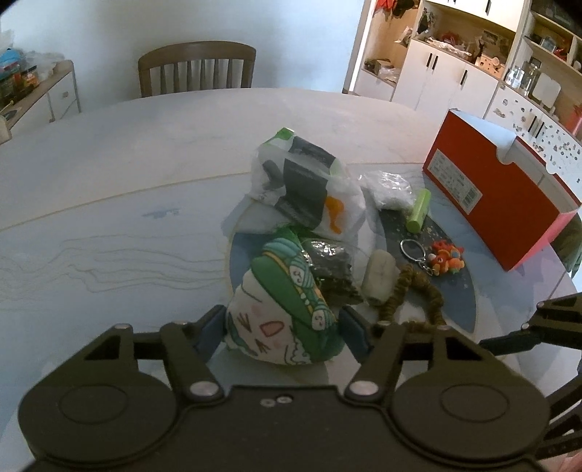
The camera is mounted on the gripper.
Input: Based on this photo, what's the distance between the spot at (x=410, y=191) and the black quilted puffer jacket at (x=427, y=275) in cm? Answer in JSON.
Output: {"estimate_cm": null}
